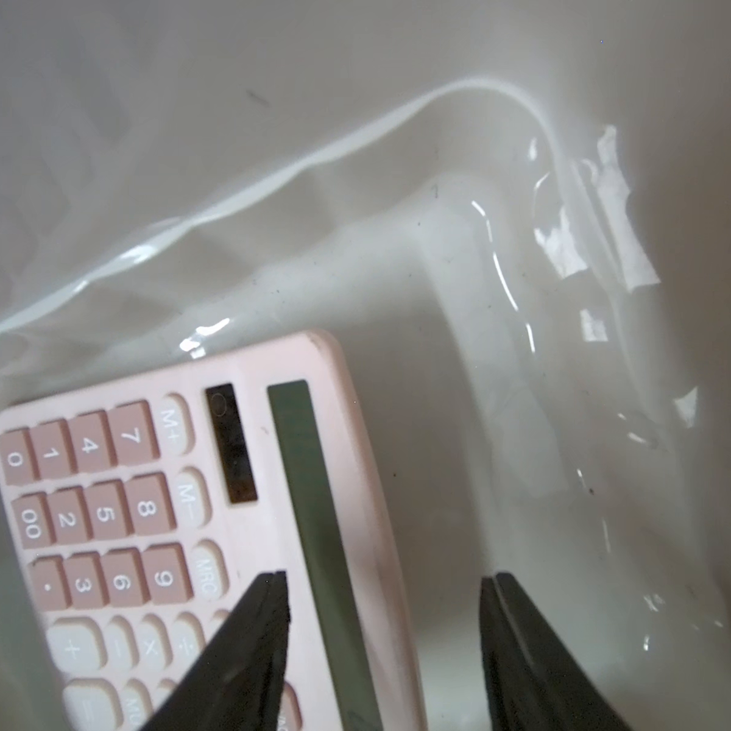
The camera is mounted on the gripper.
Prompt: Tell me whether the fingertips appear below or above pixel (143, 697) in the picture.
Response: Above.

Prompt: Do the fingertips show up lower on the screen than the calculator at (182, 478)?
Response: Yes.

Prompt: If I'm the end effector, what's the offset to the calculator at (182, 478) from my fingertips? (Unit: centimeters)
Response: 6.4 cm to the left, 0.4 cm up, 3.3 cm forward.

